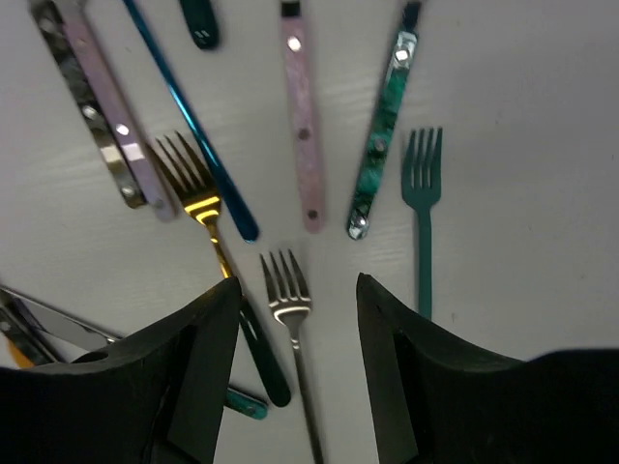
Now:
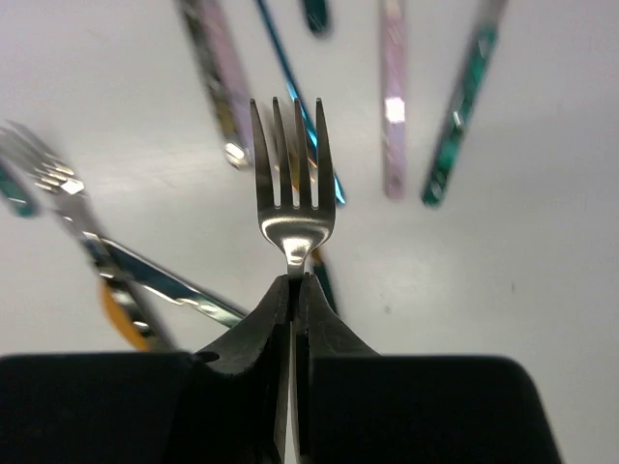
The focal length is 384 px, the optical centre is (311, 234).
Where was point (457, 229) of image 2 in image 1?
[388, 258]
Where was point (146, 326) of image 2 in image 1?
hidden
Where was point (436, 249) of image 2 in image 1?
hidden
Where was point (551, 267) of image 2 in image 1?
[493, 291]
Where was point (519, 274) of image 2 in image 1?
[459, 300]
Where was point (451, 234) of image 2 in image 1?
[381, 263]
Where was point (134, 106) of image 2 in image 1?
[4, 142]
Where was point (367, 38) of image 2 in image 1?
[265, 47]
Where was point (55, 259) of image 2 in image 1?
out of view
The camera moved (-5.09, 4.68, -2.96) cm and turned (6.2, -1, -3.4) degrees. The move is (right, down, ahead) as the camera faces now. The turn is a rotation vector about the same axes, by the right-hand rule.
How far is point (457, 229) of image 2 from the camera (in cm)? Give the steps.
In image 1: (388, 258)
Lens distortion: small
Without the rotation = (388, 258) rotated by (-6.2, 1, 3.4) degrees = (393, 305)
Disparity in y = 305 - 229 = 76 px
Pixels from centre = 305 - 234 = 71 px
Depth = (focal length × move down - pixels from centre × move ahead) / disparity = (384 × 4.68 - 71 × (-2.96)) / 76 = (1797.12 - (-210.16)) / 76 = 2007.28 / 76 = 26.4 cm
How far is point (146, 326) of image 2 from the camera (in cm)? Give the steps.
In image 1: hidden, so can't triangulate
Estimated depth ≈ 28.1 cm
